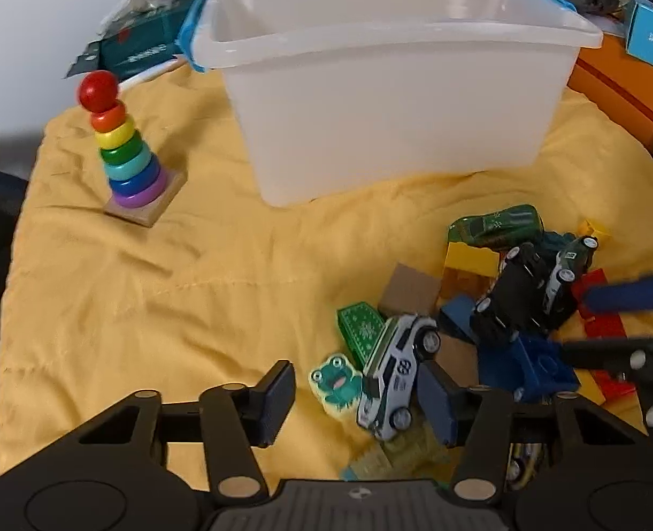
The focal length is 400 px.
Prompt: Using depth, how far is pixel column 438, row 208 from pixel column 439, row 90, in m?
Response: 0.085 m

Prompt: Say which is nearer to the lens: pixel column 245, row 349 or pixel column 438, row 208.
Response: pixel column 245, row 349

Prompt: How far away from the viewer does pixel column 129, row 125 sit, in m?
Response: 0.262 m

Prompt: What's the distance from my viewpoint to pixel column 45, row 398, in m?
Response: 0.206 m

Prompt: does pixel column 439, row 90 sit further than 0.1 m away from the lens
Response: yep

